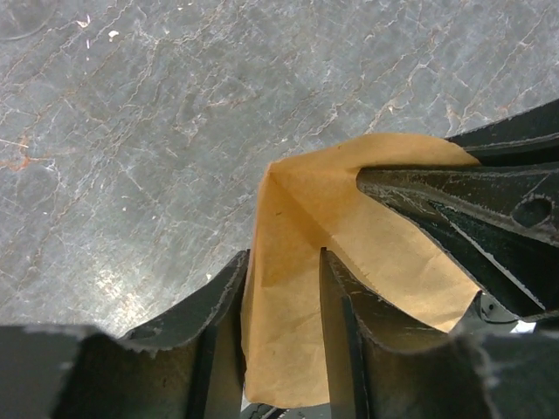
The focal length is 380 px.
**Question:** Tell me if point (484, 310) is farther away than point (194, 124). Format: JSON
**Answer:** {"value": true}

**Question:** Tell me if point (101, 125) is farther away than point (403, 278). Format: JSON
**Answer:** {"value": true}

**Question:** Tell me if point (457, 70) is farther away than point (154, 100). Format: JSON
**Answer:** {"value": true}

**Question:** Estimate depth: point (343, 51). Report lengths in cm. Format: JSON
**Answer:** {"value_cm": 38.7}

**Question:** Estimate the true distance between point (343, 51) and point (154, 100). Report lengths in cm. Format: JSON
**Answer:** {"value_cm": 19.6}

